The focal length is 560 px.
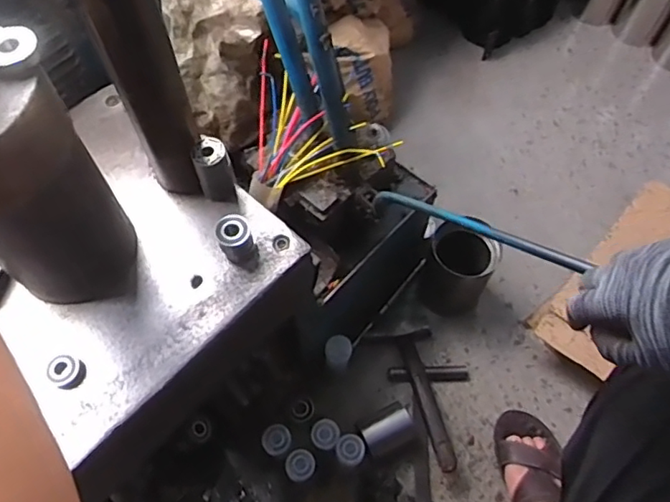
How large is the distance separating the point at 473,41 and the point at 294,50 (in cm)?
91.4

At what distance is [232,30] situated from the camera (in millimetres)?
781

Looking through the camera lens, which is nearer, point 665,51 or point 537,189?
point 537,189

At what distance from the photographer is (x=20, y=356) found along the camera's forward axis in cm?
57.2

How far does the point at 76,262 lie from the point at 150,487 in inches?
17.69

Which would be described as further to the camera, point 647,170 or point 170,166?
point 647,170

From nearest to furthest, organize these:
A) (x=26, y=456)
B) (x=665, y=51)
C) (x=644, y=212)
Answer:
(x=26, y=456), (x=644, y=212), (x=665, y=51)

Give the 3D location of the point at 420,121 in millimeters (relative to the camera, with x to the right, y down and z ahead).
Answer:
(197, -297, 1280)

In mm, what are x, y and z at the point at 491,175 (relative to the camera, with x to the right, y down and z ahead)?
(339, -165, 1213)

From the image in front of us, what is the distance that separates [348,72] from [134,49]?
710 millimetres

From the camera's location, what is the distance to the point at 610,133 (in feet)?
4.262

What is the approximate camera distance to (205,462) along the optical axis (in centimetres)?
87.3

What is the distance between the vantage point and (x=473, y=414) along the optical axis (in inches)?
38.54

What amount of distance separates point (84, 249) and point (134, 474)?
0.420 m

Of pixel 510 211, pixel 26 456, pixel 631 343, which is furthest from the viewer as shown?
pixel 510 211

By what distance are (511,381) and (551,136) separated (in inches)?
23.94

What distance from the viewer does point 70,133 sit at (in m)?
0.478

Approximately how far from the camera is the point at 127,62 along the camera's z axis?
1.674 feet

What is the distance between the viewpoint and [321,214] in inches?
30.10

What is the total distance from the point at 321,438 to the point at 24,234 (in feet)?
1.738

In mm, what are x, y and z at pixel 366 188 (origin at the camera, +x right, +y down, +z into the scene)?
(45, -88, 795)

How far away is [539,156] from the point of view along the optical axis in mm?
1263

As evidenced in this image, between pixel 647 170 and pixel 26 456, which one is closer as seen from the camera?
pixel 26 456
